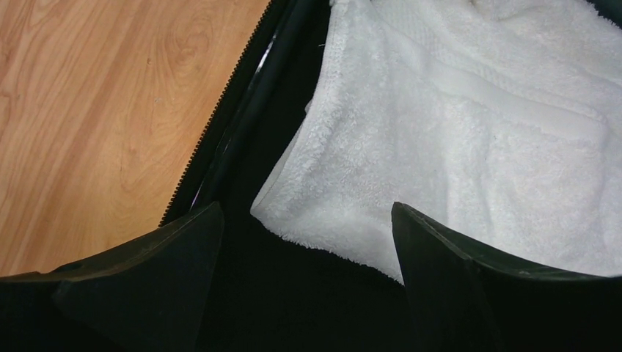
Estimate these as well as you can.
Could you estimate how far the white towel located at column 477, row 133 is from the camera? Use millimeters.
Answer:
I'd estimate 203 mm.
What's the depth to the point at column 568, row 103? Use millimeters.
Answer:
Approximately 208 mm.
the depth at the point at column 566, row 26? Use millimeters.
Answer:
Depth: 212 mm.
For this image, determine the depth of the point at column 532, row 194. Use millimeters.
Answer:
Roughly 202 mm.
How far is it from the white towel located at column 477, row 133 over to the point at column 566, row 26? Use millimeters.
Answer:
roughly 99 mm
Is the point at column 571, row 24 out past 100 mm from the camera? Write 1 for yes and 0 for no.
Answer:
1
